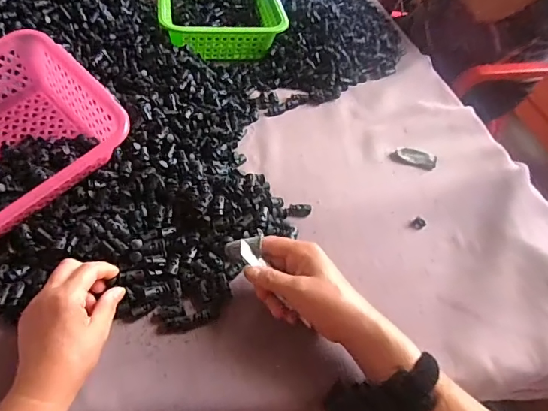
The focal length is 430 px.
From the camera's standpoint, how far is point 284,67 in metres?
0.75

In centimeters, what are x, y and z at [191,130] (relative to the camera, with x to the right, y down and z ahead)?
(-11.7, -10.6, 58.4)

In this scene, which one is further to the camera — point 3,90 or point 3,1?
point 3,1

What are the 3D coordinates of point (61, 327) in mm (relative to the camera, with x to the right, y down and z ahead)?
(-182, 104, 353)

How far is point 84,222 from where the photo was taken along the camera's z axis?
46.4 centimetres

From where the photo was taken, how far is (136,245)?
0.46m

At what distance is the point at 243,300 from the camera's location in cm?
46.8

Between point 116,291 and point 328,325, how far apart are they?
0.21m

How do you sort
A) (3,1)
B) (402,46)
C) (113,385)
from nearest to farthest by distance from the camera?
1. (113,385)
2. (3,1)
3. (402,46)

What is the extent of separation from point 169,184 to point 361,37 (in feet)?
1.69

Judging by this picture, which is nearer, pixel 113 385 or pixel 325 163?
pixel 113 385

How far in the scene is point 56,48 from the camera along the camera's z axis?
19.06 inches

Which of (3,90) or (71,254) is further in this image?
(3,90)

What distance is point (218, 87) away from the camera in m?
0.66

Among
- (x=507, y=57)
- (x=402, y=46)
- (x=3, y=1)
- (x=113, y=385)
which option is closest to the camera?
(x=113, y=385)

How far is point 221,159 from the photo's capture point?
1.932ft

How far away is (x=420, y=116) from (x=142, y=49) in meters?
0.47

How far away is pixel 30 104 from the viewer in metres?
0.53

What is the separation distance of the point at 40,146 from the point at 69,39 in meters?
0.22

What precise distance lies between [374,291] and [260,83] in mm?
393

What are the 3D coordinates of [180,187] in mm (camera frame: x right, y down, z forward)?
(-117, -23, 517)

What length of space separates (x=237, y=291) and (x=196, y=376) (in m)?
0.10

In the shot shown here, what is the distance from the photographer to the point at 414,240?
0.58 m
